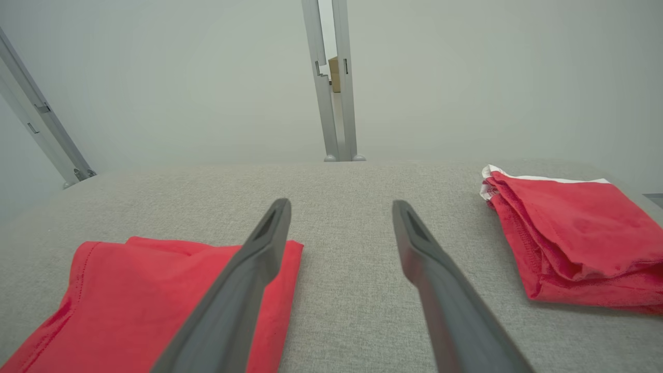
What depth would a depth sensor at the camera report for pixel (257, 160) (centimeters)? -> I'd estimate 83.8 centimeters.
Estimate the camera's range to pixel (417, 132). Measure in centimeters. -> The depth is 69.6 centimeters.
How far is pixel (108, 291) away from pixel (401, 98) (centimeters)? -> Around 65.9 centimeters, point to point.
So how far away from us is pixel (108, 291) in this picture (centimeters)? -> Pixel (108, 291) sits about 22.0 centimeters away.
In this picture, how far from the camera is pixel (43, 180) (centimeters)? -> Around 80.6 centimeters.
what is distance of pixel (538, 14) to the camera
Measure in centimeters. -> 51.4 centimeters from the camera.
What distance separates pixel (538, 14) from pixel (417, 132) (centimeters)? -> Somewhere around 35.1 centimeters.
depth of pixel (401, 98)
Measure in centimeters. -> Its depth is about 65.4 centimeters.
